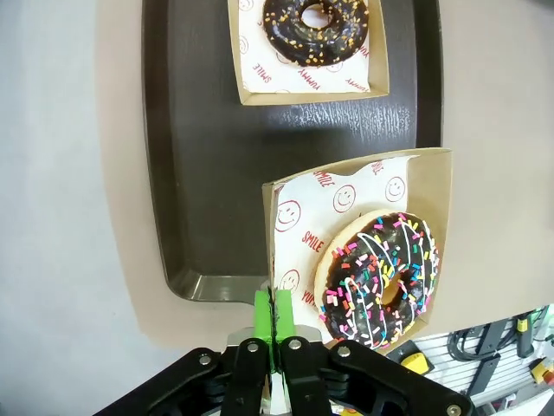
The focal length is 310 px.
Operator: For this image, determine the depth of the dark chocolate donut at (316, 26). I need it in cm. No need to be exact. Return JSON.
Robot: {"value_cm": 24}
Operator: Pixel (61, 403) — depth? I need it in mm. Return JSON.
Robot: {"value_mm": 540}
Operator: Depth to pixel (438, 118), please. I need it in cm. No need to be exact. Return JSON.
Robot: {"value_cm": 27}
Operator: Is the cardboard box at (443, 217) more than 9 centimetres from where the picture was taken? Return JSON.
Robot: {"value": true}
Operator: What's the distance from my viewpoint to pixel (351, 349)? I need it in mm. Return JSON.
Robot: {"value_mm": 99}
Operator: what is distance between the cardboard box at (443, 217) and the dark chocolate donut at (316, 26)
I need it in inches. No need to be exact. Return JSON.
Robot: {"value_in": 7}
